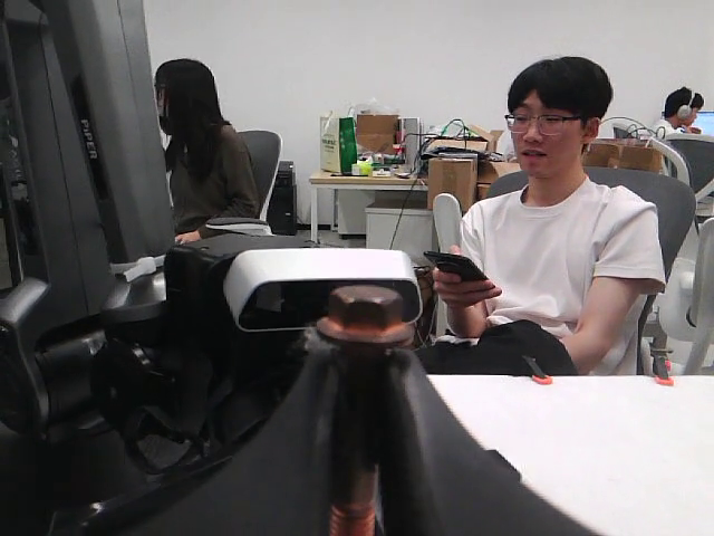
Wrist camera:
Find the depth of point <421, 83>. Measure in centimetres. Just the number.
Answer:
358.2
What is the range offset of point <125, 50> behind point <350, 361>? Measure in centimetres. Just the number.
Answer:
19.4
I need to know which of point <116, 142> and point <88, 475> is farther from the camera.
Answer:
point <88, 475>
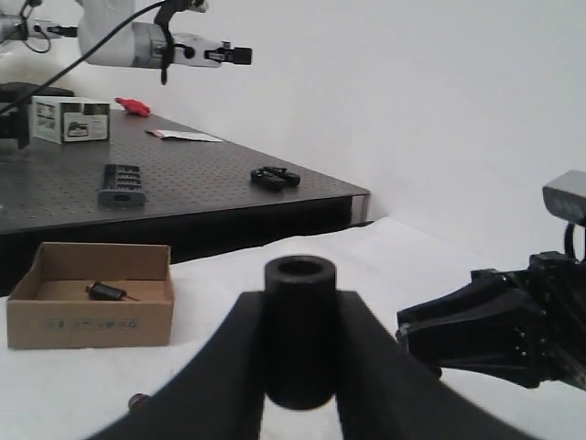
Find the depth of point <64, 280>. Measure in centimetres. Just the number.
Answer:
56.8
I need to know which of point <93, 328> and point <488, 205> is farther from the camera.
Answer:
point <488, 205>
